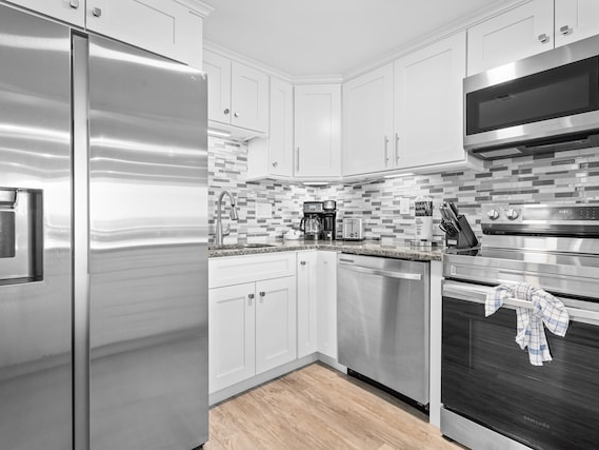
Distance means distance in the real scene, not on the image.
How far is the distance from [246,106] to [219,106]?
25cm

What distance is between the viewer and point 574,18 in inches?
66.6

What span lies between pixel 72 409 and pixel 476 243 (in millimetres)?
2139

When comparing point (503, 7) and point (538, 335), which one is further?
point (503, 7)

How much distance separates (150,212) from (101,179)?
22cm

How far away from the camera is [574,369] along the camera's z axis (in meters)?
1.38

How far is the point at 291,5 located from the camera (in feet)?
6.25

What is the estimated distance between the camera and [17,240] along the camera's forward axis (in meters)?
1.16

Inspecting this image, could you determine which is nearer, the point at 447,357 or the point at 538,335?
the point at 538,335

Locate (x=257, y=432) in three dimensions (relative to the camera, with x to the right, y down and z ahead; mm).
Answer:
(-226, 1103, 1790)

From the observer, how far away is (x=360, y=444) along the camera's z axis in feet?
5.62

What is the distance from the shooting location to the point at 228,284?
203 cm

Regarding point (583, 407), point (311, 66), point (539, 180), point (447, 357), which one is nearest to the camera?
point (583, 407)

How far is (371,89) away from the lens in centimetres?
263

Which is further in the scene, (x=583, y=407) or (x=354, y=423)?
(x=354, y=423)

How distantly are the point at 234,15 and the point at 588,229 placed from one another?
2.15 m

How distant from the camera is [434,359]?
1854 mm

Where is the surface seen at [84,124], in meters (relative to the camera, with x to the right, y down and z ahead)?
(-0.82, -0.38, 1.27)

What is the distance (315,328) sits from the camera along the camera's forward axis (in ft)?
8.34

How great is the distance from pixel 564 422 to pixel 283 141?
2370 mm

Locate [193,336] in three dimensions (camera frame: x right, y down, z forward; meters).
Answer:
(-0.51, 0.53, 1.59)

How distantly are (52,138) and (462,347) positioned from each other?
6.55 ft

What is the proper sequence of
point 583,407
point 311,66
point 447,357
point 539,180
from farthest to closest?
point 311,66, point 539,180, point 447,357, point 583,407
